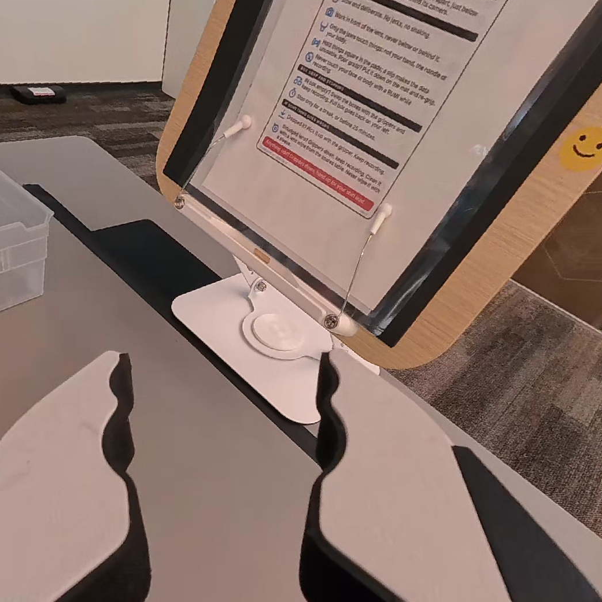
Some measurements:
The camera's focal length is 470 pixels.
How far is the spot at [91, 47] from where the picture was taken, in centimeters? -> 301.4 centimeters.
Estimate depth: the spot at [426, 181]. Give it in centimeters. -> 36.4 centimeters.
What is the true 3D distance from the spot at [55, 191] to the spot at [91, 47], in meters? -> 2.888 meters.
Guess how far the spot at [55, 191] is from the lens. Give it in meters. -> 0.660 meters.
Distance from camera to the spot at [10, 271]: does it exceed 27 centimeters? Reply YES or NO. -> YES.
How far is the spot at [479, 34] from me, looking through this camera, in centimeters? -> 35.0 centimeters.
